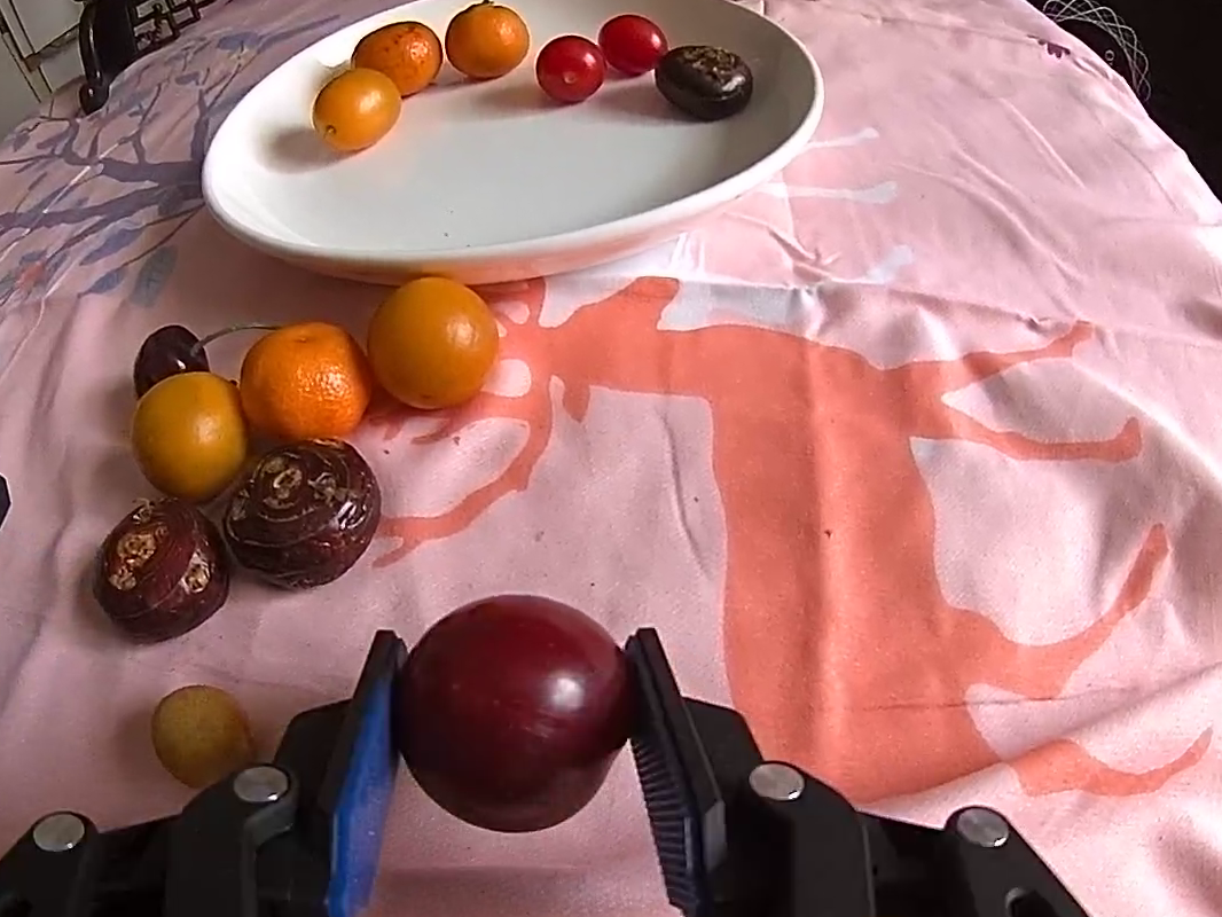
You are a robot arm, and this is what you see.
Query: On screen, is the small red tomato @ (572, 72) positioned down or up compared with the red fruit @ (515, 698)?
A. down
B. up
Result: B
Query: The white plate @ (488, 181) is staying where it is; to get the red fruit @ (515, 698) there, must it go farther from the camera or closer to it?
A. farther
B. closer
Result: A
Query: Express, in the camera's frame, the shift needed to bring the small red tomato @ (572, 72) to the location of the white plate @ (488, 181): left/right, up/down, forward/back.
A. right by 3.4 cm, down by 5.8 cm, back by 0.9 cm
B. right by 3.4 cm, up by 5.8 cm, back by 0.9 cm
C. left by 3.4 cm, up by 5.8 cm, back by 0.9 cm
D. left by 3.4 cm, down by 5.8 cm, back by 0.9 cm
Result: D
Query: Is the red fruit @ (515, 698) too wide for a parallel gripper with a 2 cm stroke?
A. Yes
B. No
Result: A
